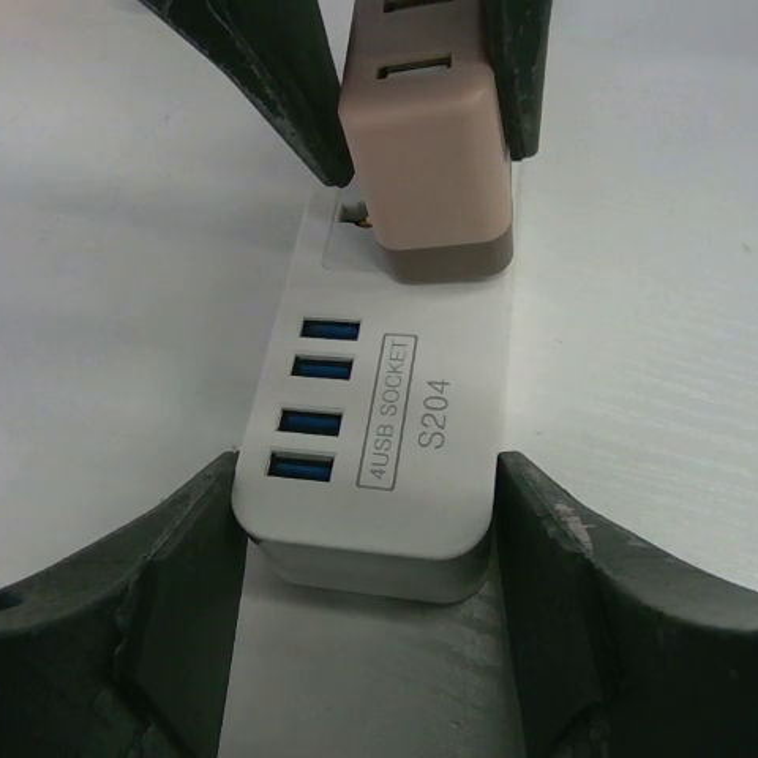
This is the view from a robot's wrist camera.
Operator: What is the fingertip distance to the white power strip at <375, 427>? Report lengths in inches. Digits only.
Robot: 0.9
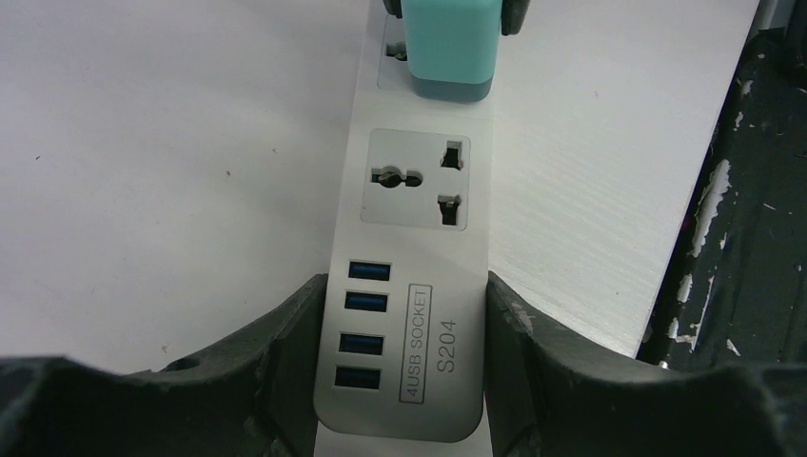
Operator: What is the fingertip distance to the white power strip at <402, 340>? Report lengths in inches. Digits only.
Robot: 1.3
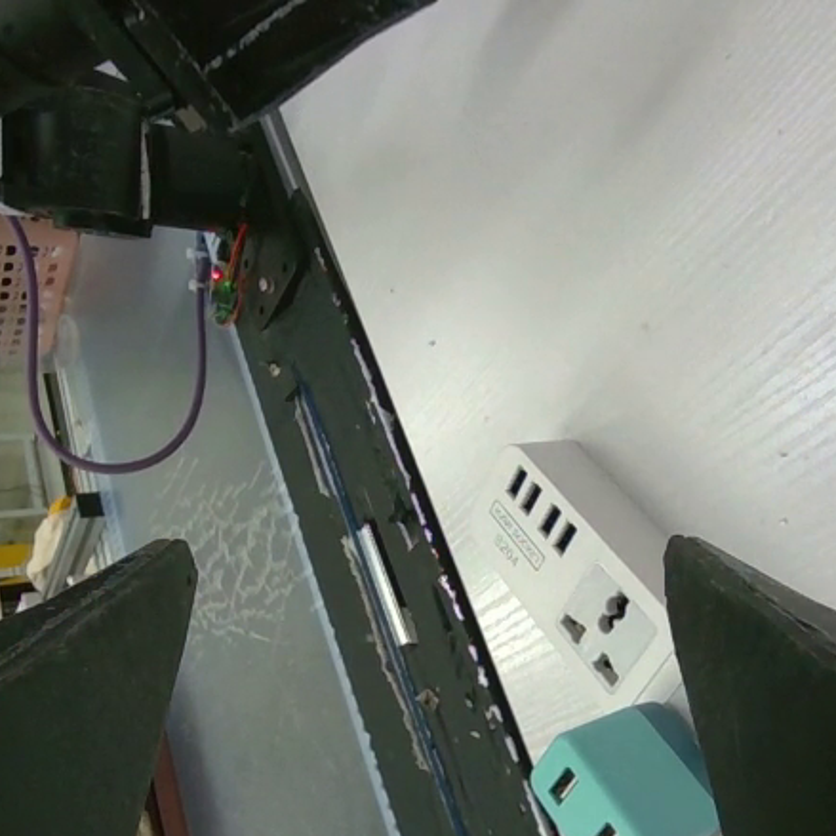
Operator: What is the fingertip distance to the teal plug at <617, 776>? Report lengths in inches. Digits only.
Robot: 4.5
